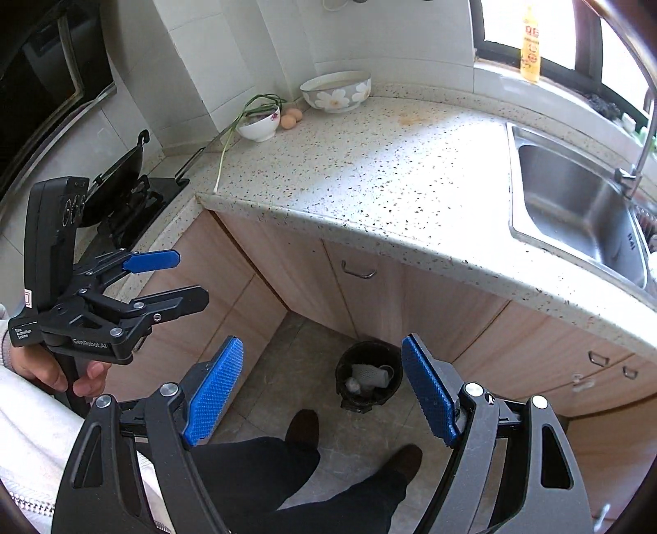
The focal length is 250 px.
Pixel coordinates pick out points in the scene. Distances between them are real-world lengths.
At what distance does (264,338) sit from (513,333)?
0.903 meters

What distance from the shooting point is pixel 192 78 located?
17.44 inches

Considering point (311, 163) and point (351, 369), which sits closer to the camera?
point (311, 163)

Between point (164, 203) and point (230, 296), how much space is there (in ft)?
1.189

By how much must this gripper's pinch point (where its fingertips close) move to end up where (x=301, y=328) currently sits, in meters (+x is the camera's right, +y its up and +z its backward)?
(-0.103, -0.207, -1.012)

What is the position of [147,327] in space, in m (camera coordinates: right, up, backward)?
(-0.100, -0.029, -0.116)

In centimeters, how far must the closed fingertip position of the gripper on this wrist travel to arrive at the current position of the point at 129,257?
19.6

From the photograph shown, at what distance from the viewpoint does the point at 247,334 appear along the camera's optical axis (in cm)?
91.6

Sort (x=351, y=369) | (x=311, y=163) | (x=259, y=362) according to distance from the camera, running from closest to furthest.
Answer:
1. (x=311, y=163)
2. (x=351, y=369)
3. (x=259, y=362)

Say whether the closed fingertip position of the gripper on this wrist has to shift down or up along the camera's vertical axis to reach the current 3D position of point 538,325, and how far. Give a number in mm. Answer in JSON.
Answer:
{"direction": "down", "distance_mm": 47}

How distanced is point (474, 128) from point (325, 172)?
14.76 inches

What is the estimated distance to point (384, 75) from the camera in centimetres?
55.1

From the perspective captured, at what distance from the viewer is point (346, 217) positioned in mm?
369

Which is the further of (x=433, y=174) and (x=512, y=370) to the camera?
(x=512, y=370)

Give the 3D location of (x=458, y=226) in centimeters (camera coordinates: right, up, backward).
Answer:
(18.8, 6.8, -31.2)

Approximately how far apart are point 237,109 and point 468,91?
671 mm

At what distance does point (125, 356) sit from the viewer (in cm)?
9.2

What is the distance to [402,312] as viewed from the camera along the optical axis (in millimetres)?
538

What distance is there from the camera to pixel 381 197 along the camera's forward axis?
37.4cm

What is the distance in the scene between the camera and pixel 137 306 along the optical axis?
0.115 metres

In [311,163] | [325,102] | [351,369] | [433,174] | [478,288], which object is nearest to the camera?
[478,288]

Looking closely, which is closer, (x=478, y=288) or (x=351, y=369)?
(x=478, y=288)

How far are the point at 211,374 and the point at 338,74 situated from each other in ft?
2.712

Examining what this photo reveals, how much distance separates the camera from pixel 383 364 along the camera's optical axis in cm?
86.0

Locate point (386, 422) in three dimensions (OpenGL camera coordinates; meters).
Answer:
(0.244, -0.567, -0.834)

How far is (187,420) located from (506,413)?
0.351 feet

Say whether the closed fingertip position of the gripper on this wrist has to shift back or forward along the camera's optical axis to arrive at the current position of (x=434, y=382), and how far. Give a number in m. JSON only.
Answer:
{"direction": "back", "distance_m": 0.050}
